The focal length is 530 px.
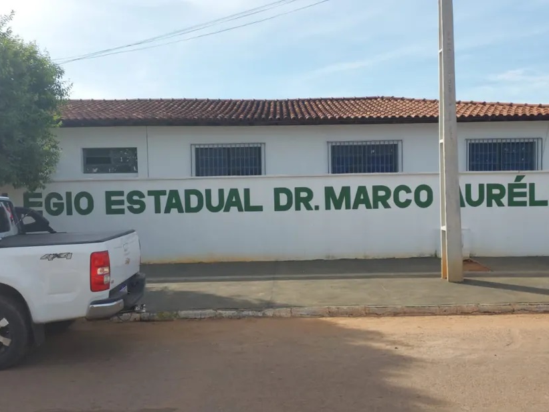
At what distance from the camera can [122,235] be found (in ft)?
20.7

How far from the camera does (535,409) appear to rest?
4.27 metres

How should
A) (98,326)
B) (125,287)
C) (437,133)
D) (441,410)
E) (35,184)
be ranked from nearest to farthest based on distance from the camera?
(441,410) < (125,287) < (98,326) < (35,184) < (437,133)

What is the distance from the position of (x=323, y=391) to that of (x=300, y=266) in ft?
21.7

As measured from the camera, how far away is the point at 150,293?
9085mm

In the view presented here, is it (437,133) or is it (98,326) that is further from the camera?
(437,133)

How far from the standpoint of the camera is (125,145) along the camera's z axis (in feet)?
48.4

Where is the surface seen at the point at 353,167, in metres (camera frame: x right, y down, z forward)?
(2.20, -1.07, 14.78)

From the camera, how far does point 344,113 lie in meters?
15.0

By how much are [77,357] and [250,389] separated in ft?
7.73

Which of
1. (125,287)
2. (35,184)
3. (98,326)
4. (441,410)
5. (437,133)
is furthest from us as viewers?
(437,133)

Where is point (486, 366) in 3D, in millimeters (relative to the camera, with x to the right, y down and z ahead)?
(2136, 1620, 5353)

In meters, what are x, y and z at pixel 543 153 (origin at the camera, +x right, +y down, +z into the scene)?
(7.41, -1.44, 14.61)

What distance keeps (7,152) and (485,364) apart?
837cm

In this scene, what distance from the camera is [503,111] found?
1473 cm

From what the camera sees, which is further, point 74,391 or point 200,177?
point 200,177

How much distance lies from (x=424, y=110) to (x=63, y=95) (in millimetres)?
9361

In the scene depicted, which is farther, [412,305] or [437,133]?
[437,133]

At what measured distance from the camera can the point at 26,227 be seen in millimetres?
8247

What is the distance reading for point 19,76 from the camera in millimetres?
9513

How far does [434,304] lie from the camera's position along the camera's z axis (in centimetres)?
797

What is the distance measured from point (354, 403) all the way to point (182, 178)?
8363 mm

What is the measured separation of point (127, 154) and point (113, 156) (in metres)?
0.40
